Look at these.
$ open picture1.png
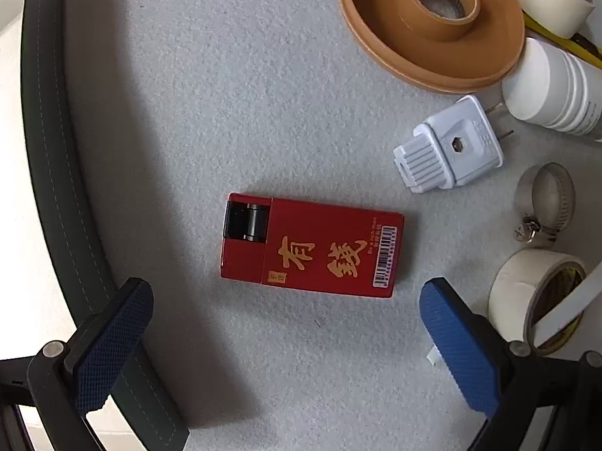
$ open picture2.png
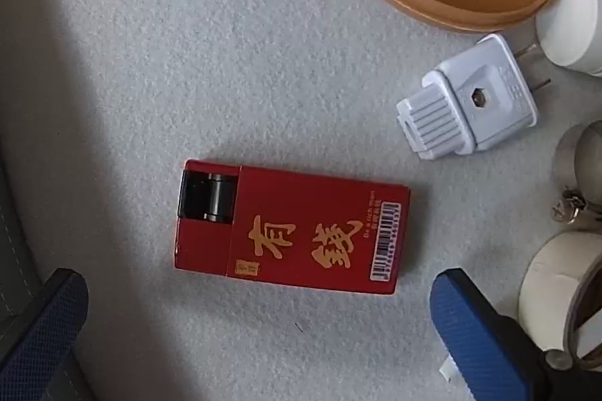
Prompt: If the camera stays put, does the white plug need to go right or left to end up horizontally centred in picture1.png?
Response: left

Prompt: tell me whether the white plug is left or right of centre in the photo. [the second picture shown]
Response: right

